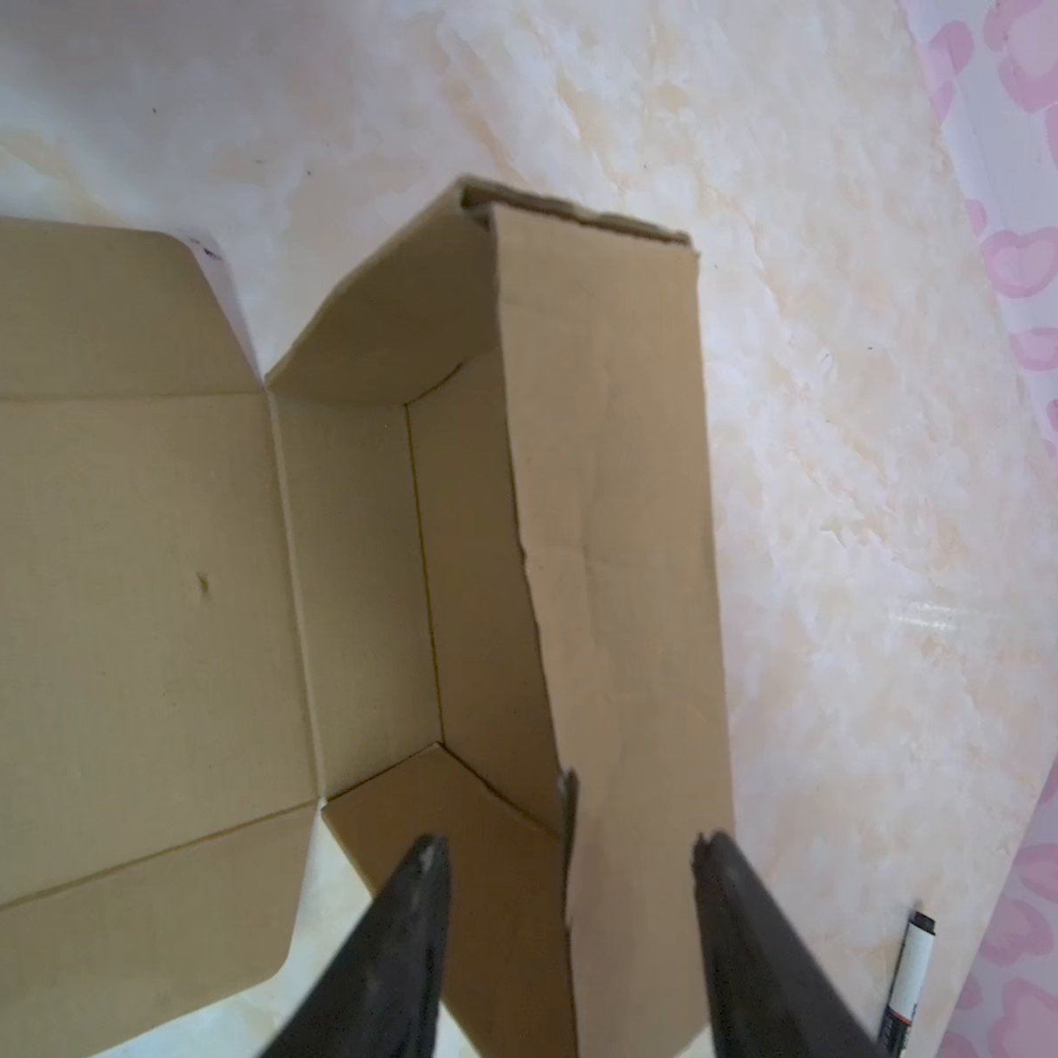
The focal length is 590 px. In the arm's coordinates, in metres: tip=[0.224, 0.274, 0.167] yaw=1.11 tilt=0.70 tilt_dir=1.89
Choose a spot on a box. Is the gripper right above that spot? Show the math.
Box: pixel (130, 597)
Spot straight below the gripper: (563, 870)
Offset right in the image ≈ -0.069 m
Offset up in the image ≈ 0.032 m
Image right, in the arm's axes = (cos(yaw), sin(yaw)) = (cos(1.11), sin(1.11)) = (0.445, 0.896)
Image up, in the arm's axes = (-sin(yaw), cos(yaw)) = (-0.896, 0.445)
Move = offset right × image right + offset up × image up = -0.069 × (0.445, 0.896) + 0.032 × (-0.896, 0.445) = (-0.059, -0.048) m
Goal = tip + move = (0.224, 0.274) + (-0.059, -0.048) = (0.165, 0.226) m
Length of the move = √((-0.059)² + (-0.048)²) = 0.076 m
Lined up (within 0.02 m)? 0.076 ≥ 0.02, so no
